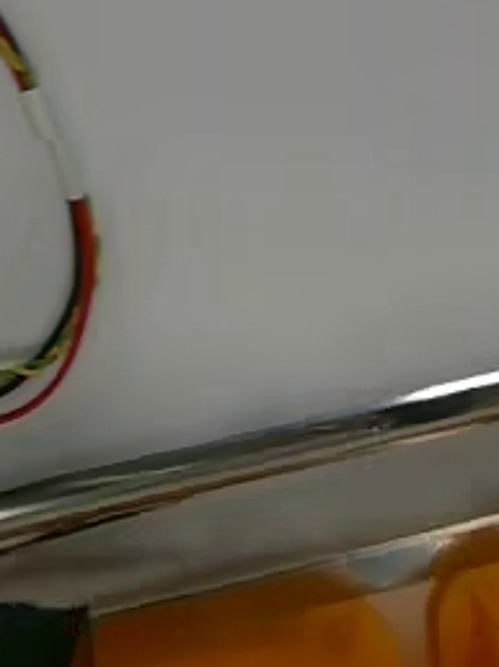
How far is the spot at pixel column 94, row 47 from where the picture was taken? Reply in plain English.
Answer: About 191 mm.
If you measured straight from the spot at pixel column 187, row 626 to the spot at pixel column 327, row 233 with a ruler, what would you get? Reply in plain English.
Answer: About 84 mm.
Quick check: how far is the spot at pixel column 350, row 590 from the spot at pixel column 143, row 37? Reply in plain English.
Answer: I'd say 119 mm.
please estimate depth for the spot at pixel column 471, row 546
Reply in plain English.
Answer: Close to 217 mm.
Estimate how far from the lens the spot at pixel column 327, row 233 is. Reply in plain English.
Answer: About 214 mm from the camera.
